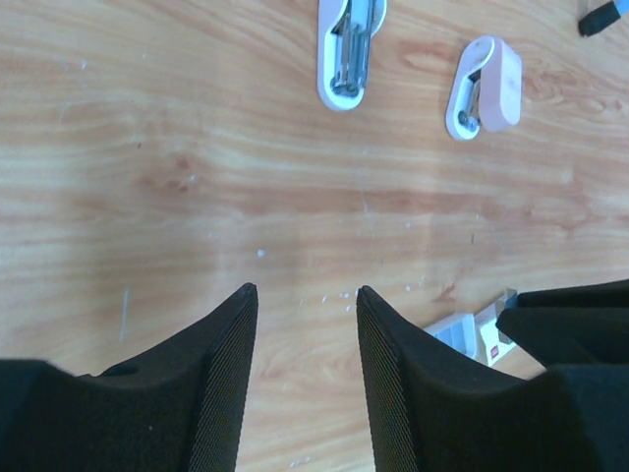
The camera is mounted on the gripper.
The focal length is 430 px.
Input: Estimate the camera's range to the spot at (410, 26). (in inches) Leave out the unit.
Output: 10.6
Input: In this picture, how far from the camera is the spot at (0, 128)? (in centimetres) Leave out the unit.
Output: 16.0
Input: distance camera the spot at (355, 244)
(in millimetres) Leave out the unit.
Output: 253
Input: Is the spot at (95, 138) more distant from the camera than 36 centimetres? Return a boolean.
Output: false
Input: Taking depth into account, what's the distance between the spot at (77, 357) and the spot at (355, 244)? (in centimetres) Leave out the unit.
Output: 15.3
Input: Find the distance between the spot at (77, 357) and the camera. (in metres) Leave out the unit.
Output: 0.176
